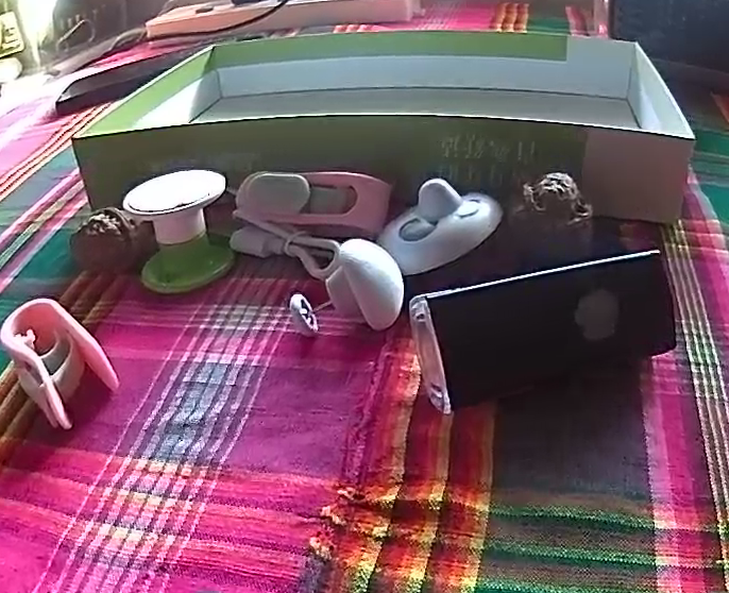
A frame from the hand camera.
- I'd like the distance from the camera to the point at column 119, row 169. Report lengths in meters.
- 0.26 m
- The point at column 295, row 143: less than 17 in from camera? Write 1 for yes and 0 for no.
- 1
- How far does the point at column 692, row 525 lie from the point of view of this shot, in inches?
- 5 in
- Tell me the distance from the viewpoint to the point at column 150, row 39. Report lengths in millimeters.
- 587 mm
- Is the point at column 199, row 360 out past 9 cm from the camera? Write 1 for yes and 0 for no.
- 1
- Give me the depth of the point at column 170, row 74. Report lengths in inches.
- 13 in
